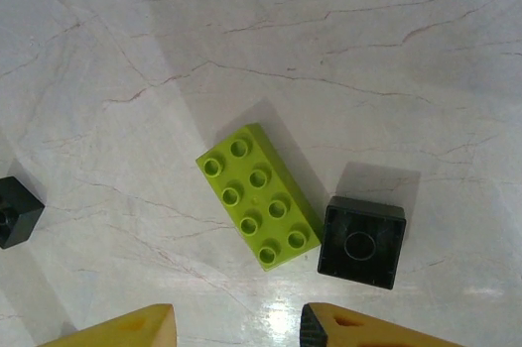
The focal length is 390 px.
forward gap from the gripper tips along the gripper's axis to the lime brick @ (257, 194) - 90 mm.
